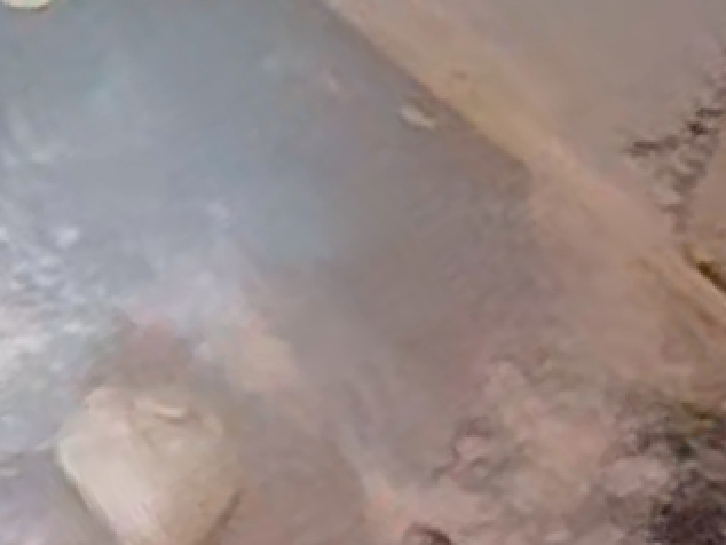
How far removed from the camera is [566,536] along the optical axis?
1.716 feet

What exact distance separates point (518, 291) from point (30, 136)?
186 mm

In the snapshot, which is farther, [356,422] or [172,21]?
[172,21]

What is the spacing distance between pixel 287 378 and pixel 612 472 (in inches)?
4.46

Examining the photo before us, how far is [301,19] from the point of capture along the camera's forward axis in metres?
0.603

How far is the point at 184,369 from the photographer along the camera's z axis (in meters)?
0.536

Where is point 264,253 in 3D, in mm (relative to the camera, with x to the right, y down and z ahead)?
(-35, -7, 560)

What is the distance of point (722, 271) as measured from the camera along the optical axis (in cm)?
57.5

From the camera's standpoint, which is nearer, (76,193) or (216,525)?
(216,525)

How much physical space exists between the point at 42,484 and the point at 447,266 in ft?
0.528

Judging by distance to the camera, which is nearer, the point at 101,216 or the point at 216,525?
the point at 216,525

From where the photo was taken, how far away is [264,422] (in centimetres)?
53.4

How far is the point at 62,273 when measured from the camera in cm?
55.4

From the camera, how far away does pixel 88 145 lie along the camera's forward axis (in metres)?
0.578

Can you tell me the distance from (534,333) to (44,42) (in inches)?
8.41

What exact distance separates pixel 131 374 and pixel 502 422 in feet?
0.416

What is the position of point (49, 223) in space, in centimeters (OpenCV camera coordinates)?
(-11.2, -1.8, 56.2)

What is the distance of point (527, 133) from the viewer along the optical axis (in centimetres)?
59.0

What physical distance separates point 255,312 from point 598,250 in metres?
0.126

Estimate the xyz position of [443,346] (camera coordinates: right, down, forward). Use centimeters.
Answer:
(2.8, 2.6, 55.1)

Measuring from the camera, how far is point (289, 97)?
0.589m
